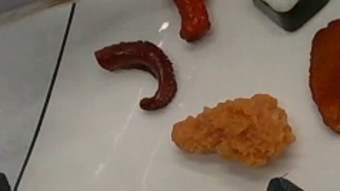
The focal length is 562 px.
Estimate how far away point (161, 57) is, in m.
0.35
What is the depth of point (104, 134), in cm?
35.6
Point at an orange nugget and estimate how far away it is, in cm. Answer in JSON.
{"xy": [235, 130], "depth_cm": 28.6}
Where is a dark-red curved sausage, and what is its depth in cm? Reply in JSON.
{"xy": [164, 70], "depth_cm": 34.9}
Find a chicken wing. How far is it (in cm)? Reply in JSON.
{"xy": [339, 73], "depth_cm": 29.6}
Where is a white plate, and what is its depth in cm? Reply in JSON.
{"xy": [119, 164], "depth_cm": 34.2}
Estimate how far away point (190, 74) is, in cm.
35.3
